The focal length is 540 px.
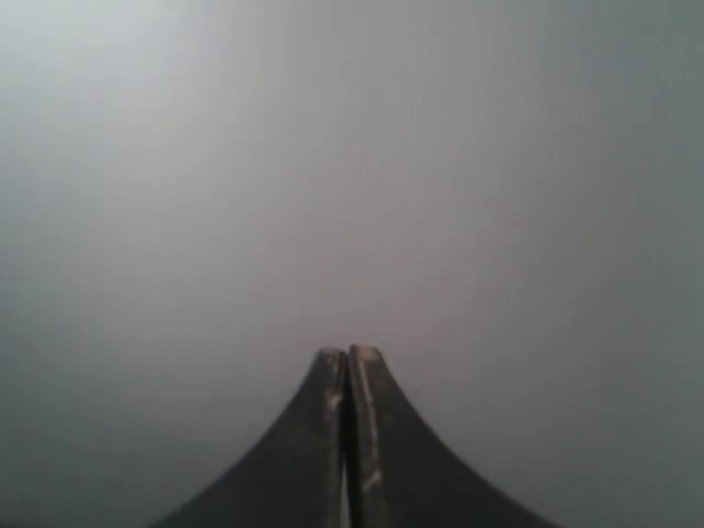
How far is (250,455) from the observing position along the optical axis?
0.244 ft

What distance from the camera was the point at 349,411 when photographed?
0.099 meters

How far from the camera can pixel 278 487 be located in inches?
2.64

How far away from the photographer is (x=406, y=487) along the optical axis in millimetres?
68

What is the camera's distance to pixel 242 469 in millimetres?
72

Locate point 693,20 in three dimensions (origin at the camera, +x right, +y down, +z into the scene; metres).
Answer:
(0.183, -0.118, 0.291)

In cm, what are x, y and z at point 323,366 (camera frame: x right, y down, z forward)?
(-0.5, 2.4, 10.4)

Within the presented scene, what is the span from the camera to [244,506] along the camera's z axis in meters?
0.062

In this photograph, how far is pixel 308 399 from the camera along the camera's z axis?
0.092m

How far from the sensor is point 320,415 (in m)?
0.087

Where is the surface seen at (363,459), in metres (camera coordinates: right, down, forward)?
(0.002, 0.031, 0.078)

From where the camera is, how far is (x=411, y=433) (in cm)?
8.2
